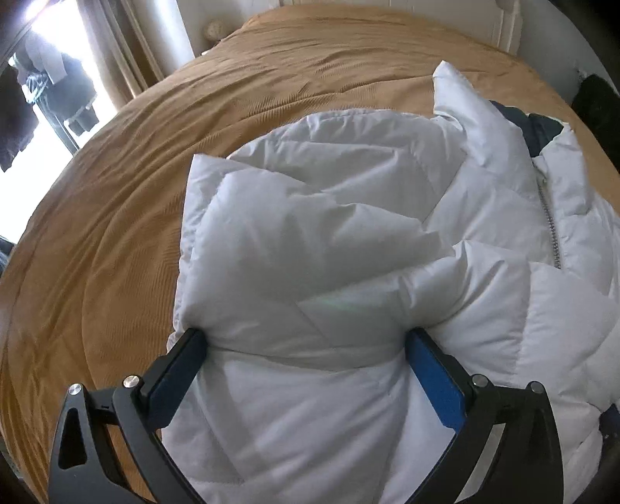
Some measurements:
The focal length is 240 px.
<question>For this image, determine the depth of the spot at pixel column 110, row 229. [inches] Just the number.</question>
<answer>6.4</answer>
<question>For this image, determine the depth of the spot at pixel column 318, row 180. [inches] Just the number.</question>
<answer>4.8</answer>
<question>How much distance separates the camera from the spot at pixel column 265, row 259 (inches)? Just the number.</question>
<answer>3.5</answer>
<question>What distance separates the spot at pixel column 110, row 229 from the spot at pixel column 435, row 325 (inches)? Just the number.</question>
<answer>10.0</answer>
<question>How much distance separates the camera from the spot at pixel column 435, row 325 (inches)? Just the number.</question>
<answer>3.6</answer>
<question>Quick one: depth of the spot at pixel column 298, row 282 (inches)? Just the number.</question>
<answer>3.6</answer>
<question>Tell me the distance from the viewpoint to the spot at pixel column 388, row 386. [inches] Just the number.</question>
<answer>3.4</answer>
<question>Can you tell how far the spot at pixel column 336, row 272 is from the camera (inches)? Just the number.</question>
<answer>3.5</answer>
